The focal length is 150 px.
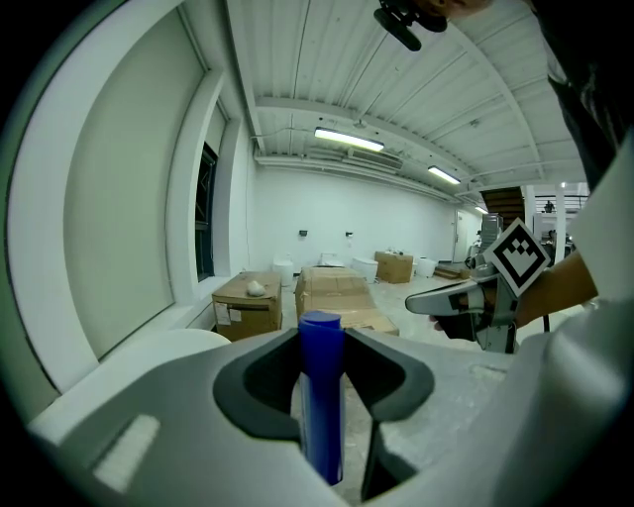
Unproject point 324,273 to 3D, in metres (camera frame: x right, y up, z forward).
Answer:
(0.046, -0.152, 1.209)

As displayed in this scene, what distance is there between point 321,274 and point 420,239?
12.784ft

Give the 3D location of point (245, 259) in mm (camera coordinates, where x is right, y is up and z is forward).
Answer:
(-1174, -75, 2245)

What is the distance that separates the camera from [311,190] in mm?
3042

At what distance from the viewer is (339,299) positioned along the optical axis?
1.051 meters

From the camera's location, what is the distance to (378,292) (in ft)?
8.161

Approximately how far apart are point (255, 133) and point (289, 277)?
262.5 cm

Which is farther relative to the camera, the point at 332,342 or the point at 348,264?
the point at 348,264

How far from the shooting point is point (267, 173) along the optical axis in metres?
2.802

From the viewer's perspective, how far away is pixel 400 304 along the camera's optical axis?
6.641 feet

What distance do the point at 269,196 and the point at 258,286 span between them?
7.983ft

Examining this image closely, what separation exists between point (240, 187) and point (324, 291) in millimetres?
1854

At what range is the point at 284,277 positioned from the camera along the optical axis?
261.6 cm

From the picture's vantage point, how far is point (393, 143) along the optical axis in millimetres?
2150

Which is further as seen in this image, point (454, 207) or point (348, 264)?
point (454, 207)

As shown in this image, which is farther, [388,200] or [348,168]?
[388,200]

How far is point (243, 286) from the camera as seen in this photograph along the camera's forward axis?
1.105m
